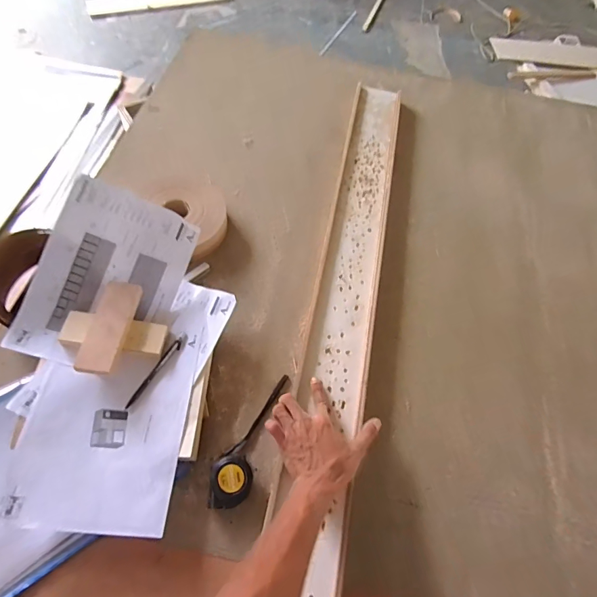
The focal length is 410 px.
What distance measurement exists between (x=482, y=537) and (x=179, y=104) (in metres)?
1.11

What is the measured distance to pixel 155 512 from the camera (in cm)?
52.5

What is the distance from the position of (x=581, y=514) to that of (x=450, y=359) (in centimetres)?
27.9

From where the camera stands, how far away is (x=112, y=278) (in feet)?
2.19

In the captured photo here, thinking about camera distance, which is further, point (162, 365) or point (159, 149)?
point (159, 149)

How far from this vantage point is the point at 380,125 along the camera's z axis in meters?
1.00

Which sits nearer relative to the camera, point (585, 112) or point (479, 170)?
point (479, 170)

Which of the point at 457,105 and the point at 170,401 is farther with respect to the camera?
the point at 457,105

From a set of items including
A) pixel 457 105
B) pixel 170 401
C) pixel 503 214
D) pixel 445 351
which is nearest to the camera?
pixel 170 401

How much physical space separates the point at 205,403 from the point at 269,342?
144 mm

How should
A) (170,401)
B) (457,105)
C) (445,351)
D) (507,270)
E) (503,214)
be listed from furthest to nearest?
(457,105) > (503,214) > (507,270) > (445,351) > (170,401)

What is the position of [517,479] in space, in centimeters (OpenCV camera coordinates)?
(32.8, 27.1, 61.6)

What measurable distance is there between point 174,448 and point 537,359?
24.16 inches

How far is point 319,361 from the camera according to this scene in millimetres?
672

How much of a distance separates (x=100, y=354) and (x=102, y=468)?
15.4 centimetres

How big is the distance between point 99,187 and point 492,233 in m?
0.76

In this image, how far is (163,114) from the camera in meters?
1.02

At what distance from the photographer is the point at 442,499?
0.59m

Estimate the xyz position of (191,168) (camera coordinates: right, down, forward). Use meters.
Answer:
(-0.231, -0.282, 0.891)

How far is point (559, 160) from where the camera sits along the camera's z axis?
102.5 cm

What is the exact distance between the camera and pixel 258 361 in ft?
2.24

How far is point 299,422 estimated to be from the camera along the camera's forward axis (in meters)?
0.57

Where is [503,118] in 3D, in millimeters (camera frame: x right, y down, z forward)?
(542, -476, 1087)
